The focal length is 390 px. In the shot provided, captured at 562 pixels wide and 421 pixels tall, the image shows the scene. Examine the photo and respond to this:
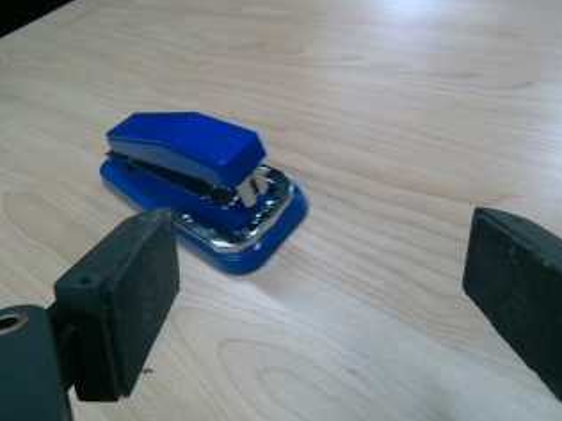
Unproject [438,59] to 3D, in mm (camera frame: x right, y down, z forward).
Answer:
(111, -107, 268)

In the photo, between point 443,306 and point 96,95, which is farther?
point 96,95

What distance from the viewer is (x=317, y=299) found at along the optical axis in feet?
0.541

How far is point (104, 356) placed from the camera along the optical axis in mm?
66

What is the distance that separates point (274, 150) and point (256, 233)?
0.076 metres

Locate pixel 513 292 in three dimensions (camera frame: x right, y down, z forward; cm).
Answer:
(4.8, 1.7, 7.9)

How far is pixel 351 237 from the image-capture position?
0.183m

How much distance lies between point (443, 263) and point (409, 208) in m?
0.034

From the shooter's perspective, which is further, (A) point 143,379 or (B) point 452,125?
(B) point 452,125

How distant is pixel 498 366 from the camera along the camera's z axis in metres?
0.133

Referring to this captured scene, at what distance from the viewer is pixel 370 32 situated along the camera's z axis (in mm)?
312

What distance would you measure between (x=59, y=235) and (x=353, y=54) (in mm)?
238

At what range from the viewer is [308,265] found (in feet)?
0.582

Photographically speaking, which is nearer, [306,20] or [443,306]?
[443,306]

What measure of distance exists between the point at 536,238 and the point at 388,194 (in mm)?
120

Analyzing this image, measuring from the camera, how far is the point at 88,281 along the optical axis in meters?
0.066

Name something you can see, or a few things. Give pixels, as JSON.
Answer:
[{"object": "stapler", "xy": [200, 187]}]

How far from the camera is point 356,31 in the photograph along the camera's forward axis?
1.051 feet
